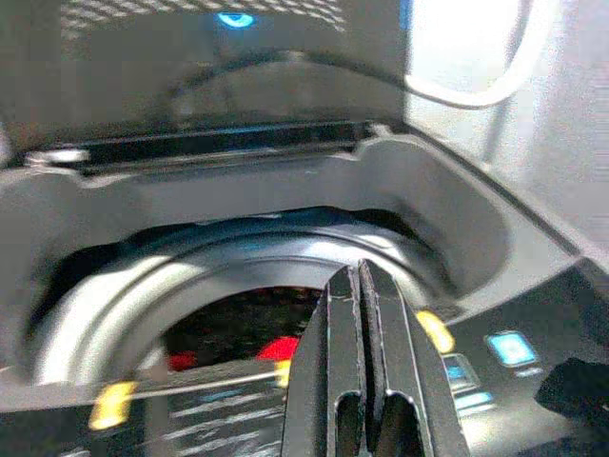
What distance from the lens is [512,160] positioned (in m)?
0.706

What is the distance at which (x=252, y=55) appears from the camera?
41.7cm

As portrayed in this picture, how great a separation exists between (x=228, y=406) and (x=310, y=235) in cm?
36.8

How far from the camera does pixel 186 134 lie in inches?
16.62

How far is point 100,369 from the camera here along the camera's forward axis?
39.8 cm

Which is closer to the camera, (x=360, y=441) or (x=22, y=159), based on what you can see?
(x=360, y=441)

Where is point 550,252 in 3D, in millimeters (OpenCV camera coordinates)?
(172, 18, 270)

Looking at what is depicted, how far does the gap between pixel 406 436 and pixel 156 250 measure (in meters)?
0.463

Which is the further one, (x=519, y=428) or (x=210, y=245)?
(x=210, y=245)

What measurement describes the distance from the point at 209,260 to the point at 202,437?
1.196 feet

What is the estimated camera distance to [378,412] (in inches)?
2.75

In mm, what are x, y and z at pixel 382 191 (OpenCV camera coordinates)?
(93, -44, 474)

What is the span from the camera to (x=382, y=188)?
1.547ft

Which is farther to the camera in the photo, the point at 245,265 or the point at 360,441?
the point at 245,265

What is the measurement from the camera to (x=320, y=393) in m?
0.070

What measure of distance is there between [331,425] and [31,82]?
1.485 ft

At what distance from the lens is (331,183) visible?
0.467m

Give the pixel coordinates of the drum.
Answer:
[239, 315]
